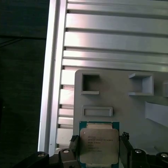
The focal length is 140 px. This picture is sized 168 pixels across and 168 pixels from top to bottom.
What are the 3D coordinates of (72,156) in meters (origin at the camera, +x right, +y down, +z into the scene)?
(-0.008, 0.055, 0.104)

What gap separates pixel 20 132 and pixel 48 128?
0.997 meters

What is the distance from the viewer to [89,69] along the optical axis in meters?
0.287

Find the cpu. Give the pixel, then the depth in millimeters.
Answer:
[98, 146], 149 millimeters

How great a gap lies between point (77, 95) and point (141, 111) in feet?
0.429

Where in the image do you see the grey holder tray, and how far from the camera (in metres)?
(133, 112), 0.268 metres

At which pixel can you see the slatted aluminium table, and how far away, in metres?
(126, 38), 0.283 metres

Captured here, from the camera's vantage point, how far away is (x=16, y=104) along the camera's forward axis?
1148 millimetres

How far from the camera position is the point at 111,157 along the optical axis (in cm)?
14.7

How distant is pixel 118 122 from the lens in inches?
6.44

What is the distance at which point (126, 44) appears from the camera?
283 mm

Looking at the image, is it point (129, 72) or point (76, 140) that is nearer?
point (76, 140)

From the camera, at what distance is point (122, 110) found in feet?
0.886

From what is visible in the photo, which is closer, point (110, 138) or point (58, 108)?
point (110, 138)

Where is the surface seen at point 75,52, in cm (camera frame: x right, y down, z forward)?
(-1.8, -6.6, 29.0)

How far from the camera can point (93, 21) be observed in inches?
11.41

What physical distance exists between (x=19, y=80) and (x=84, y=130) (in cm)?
114.4

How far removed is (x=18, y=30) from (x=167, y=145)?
130.7 centimetres

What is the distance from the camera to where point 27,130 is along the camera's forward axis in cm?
112.5

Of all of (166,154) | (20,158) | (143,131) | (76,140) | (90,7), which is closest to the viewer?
(166,154)
